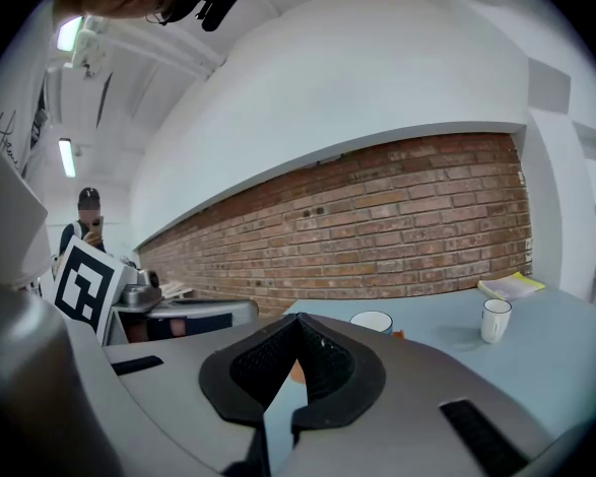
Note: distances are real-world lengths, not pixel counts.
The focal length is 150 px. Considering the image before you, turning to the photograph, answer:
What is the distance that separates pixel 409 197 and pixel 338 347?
0.679 meters

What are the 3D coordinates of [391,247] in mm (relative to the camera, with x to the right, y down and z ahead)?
(389, 35, 584)

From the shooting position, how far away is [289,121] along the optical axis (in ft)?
1.969

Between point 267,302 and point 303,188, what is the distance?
2.272 feet

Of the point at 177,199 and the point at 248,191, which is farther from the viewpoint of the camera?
the point at 177,199

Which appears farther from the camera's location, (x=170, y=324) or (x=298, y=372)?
(x=298, y=372)

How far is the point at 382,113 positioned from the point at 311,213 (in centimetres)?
51.8

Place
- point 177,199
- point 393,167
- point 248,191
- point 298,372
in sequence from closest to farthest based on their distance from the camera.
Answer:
point 298,372
point 393,167
point 248,191
point 177,199

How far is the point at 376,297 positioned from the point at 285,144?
2.589 feet

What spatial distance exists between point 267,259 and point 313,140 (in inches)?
25.35

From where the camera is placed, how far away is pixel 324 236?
711 millimetres

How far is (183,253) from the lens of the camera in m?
1.355

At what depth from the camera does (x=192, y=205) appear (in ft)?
3.232

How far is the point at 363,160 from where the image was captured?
605 millimetres

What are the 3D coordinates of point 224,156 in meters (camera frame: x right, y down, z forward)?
(-0.430, -0.484, 0.797)

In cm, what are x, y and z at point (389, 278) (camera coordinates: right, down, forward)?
(39.1, 17.1, 59.1)

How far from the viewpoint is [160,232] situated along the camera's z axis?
1.555 metres

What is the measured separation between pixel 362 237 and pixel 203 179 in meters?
1.035

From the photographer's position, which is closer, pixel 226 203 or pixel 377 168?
pixel 377 168

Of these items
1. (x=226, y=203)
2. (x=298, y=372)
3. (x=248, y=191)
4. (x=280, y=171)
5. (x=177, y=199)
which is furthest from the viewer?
(x=177, y=199)

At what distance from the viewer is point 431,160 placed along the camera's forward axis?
47.9cm

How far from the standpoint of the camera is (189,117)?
102.9 centimetres

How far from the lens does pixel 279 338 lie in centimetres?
8.2
